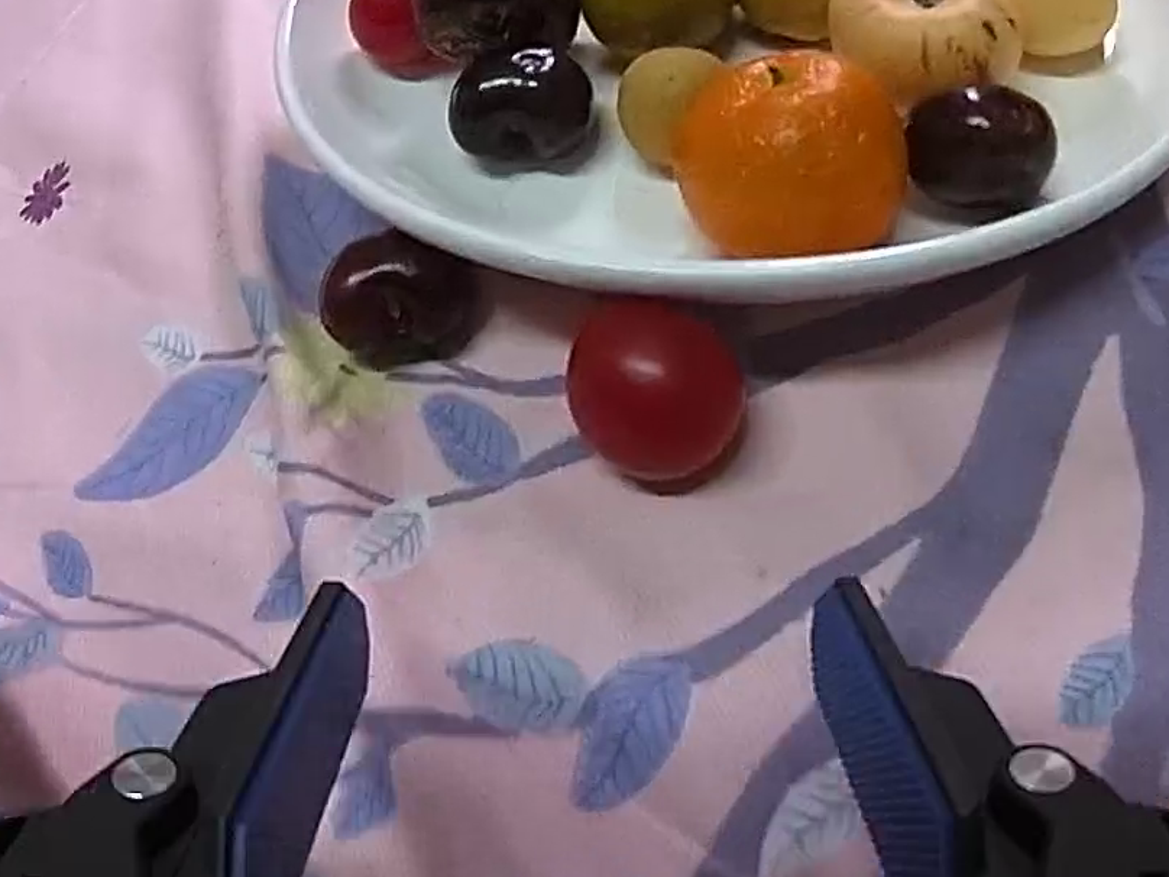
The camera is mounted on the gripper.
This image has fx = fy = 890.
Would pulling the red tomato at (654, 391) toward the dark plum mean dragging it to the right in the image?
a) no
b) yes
a
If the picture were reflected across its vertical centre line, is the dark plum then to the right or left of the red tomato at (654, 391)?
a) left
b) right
b
